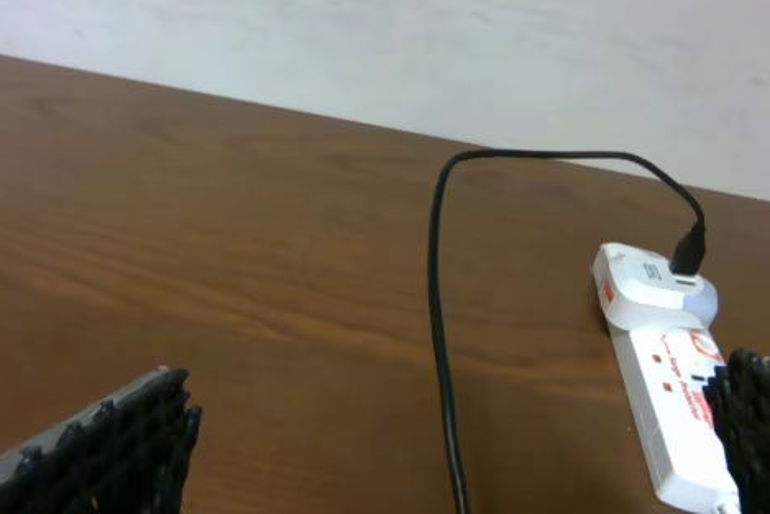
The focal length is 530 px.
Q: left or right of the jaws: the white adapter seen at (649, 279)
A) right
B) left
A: A
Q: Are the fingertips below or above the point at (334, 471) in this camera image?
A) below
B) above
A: B
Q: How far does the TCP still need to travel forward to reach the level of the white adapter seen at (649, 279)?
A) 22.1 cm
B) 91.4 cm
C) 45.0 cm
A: A
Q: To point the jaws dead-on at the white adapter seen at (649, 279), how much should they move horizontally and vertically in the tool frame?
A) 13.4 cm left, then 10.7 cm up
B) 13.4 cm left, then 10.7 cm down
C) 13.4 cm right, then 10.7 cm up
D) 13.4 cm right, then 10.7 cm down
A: D
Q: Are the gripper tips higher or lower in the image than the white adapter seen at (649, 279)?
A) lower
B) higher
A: A
